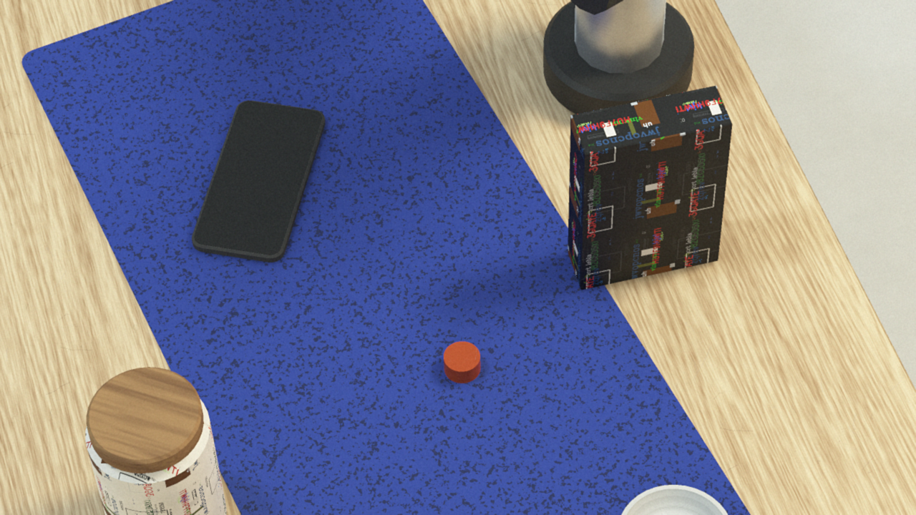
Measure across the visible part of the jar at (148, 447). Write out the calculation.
Real span ≈ 7.7 cm
Endpoints: (90, 459), (212, 435)
Span in pixels = sqrt((212 - 90)^2 + (459 - 435)^2) = 124 px
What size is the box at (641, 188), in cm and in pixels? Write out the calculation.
Real span ≈ 11.2 cm
Endpoints: (568, 204), (727, 171)
Span in pixels = sqrt((727 - 568)^2 + (204 - 171)^2) = 162 px
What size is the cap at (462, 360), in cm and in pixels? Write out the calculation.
Real span ≈ 2.9 cm
Endpoints: (462, 341), (462, 383)
Span in pixels = 383 - 341 = 42 px
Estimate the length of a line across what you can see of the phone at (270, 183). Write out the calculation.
Real span ≈ 7.1 cm
Endpoints: (215, 167), (303, 194)
Span in pixels = sqrt((303 - 215)^2 + (194 - 167)^2) = 92 px
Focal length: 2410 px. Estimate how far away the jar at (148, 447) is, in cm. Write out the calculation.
Distance from the camera = focal length * real span / span in pixels = 2410 * 7.7 / 124 = 149.7 cm
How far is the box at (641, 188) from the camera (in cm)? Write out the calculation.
Distance from the camera = focal length * real span / span in pixels = 2410 * 11.2 / 162 = 166.6 cm
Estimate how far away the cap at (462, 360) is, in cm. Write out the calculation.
Distance from the camera = focal length * real span / span in pixels = 2410 * 2.9 / 42 = 166.4 cm
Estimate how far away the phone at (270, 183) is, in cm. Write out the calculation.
Distance from the camera = focal length * real span / span in pixels = 2410 * 7.1 / 92 = 186.0 cm
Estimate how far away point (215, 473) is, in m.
1.559
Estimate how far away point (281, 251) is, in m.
1.742
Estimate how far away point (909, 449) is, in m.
1.639
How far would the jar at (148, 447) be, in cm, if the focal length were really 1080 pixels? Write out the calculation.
Distance from the camera = focal length * real span / span in pixels = 1080 * 7.7 / 124 = 67.1 cm
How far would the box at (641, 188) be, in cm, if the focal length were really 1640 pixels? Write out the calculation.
Distance from the camera = focal length * real span / span in pixels = 1640 * 11.2 / 162 = 113.4 cm
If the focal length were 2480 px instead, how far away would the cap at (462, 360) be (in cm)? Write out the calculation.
Distance from the camera = focal length * real span / span in pixels = 2480 * 2.9 / 42 = 171.2 cm
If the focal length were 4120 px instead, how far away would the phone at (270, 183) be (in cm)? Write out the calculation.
Distance from the camera = focal length * real span / span in pixels = 4120 * 7.1 / 92 = 318.0 cm
